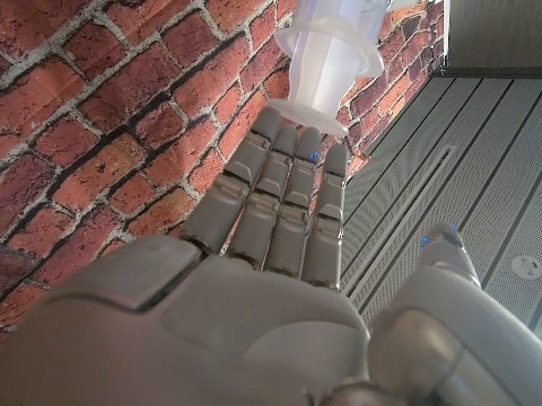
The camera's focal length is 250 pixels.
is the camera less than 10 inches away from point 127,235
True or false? False
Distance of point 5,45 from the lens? 17.2 inches
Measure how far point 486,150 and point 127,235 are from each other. 74.6 inches
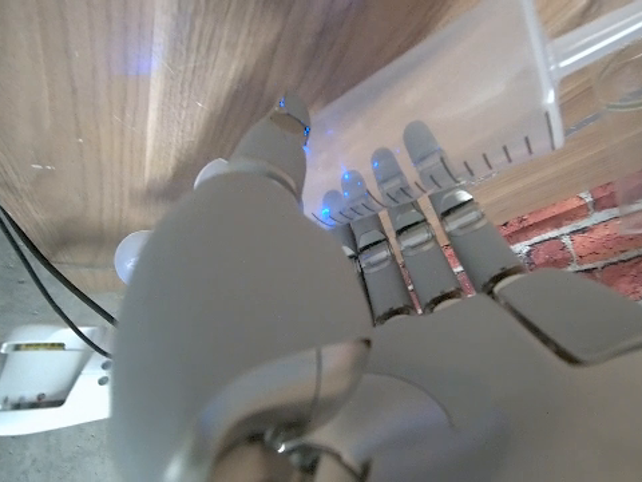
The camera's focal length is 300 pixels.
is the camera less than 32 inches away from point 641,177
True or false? True
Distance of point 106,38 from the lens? 6.4 inches
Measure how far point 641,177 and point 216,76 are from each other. 24.3 inches
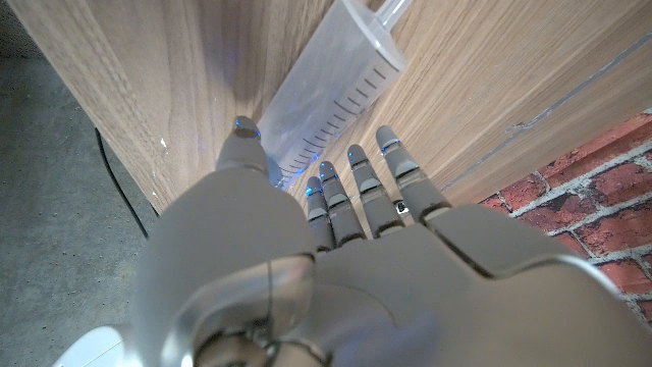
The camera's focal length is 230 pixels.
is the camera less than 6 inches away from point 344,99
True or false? True
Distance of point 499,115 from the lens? 10.7 inches
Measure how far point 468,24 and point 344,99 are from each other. 4.5 inches
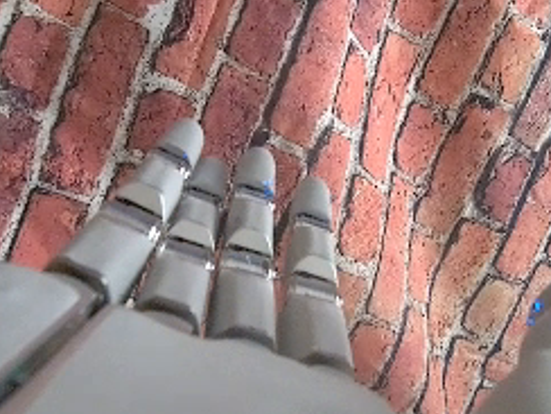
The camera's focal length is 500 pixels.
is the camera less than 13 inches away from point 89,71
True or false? False
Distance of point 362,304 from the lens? 24.7 inches
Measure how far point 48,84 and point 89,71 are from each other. 1.8 inches
